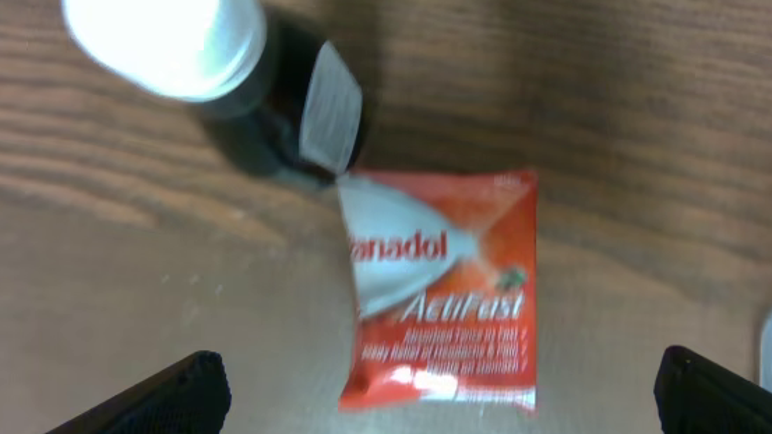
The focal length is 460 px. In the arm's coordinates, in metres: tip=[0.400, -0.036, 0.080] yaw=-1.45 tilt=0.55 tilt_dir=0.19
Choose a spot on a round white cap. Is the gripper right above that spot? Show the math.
Round white cap: pixel (165, 17)
Where the gripper would land: (433, 333)
Error right in the image ~ -0.047 m
Error up in the image ~ 0.067 m
Image right, in the arm's axes = (cos(yaw), sin(yaw)) = (cos(-1.45), sin(-1.45)) = (0.121, -0.993)
Image up, in the arm's axes = (-sin(yaw), cos(yaw)) = (0.993, 0.121)
Move = error right * image right + error up * image up = -0.047 * (0.121, -0.993) + 0.067 * (0.993, 0.121) = (0.061, 0.055) m
Goal = tip + move = (0.400, -0.036) + (0.061, 0.055) = (0.461, 0.019) m
Distance to move = sqrt(0.061**2 + 0.055**2) = 0.082 m
Lined up (within 0.02 m)? 0.082 >= 0.02, so no
